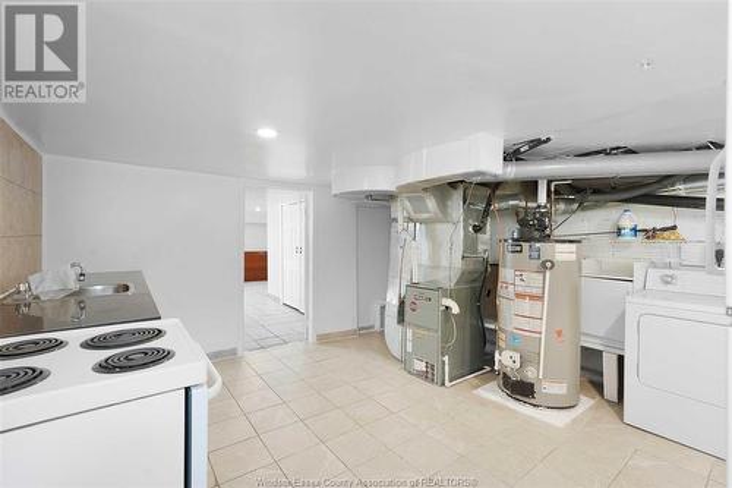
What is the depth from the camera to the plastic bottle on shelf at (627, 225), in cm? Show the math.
Edges: (627, 208), (627, 238)
Physical size across the view ≈ 27.5 cm
Size in pixels = 238 − 208 = 30 px
Focal length ≈ 330 px
Depth = focal length × physical size ÷ size in pixels = 330 × 27.5 ÷ 30 = 302.5 cm
